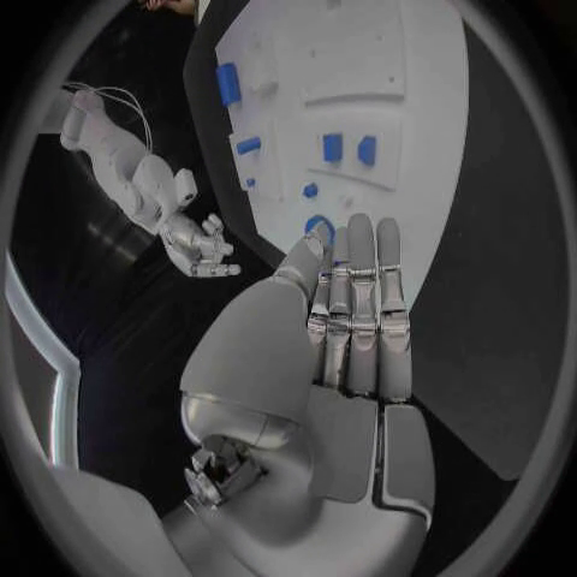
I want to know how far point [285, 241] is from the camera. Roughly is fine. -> 320 millimetres.
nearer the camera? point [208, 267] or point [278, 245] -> Point [208, 267].
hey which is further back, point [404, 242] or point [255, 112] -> Point [255, 112].
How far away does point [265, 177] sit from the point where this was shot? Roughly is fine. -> 244 millimetres.
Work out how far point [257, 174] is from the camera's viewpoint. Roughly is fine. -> 254 millimetres.
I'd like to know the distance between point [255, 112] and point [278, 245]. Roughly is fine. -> 219 millimetres.
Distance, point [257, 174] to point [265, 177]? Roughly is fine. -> 21 millimetres.
